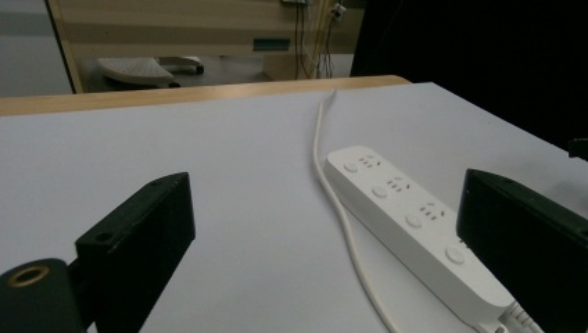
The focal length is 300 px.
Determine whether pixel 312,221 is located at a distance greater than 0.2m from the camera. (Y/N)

Y

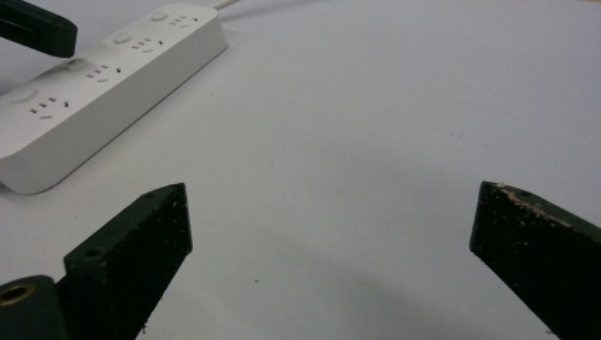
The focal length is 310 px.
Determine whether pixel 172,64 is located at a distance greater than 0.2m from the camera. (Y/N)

Y

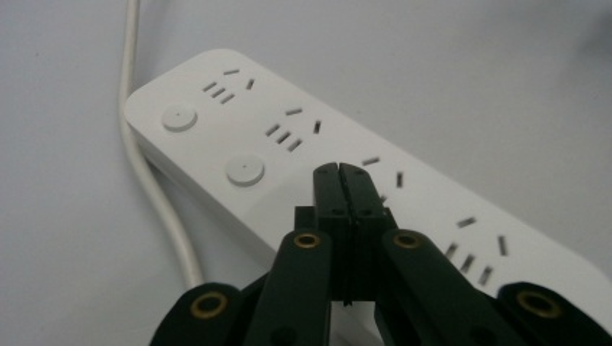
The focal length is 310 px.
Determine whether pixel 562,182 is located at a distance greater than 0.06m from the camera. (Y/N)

Y

